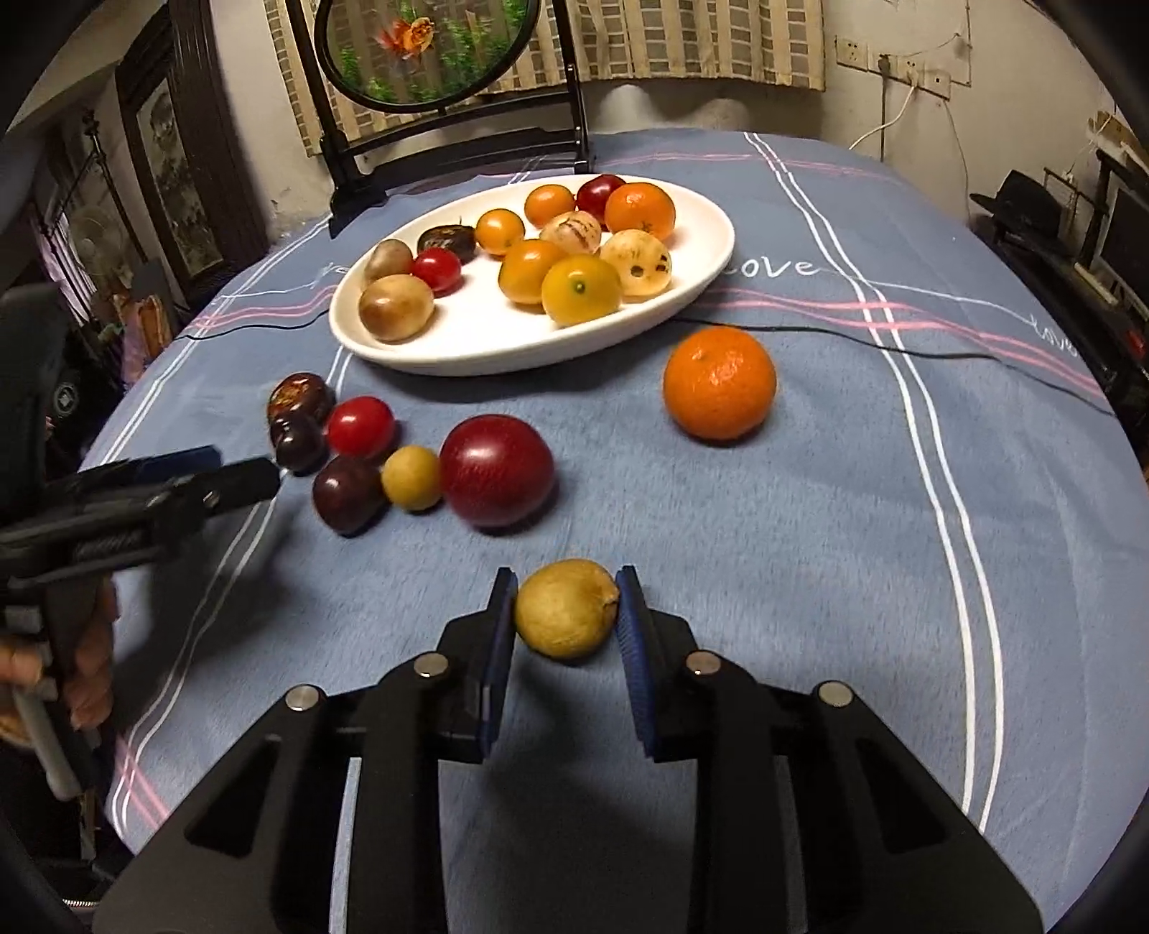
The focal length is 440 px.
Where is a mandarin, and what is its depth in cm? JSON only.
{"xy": [720, 383], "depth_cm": 14.6}
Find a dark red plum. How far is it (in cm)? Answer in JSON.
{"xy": [498, 471], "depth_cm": 13.7}
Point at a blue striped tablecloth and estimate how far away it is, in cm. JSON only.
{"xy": [826, 504], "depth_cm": 13.9}
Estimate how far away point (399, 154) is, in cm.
100.8
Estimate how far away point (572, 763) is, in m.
0.103
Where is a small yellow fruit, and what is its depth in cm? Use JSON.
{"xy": [411, 478], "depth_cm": 15.5}
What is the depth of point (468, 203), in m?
0.319
